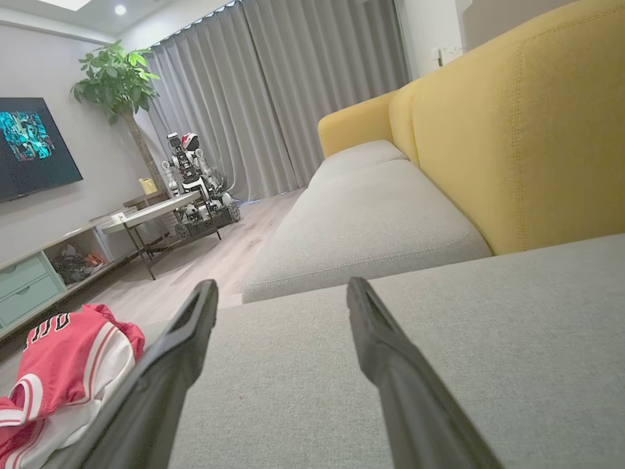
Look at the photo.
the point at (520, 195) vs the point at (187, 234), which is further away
point at (187, 234)
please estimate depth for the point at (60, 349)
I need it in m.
0.386
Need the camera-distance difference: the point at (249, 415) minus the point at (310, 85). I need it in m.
-3.399
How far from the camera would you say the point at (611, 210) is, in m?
0.558
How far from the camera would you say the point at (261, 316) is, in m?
0.510
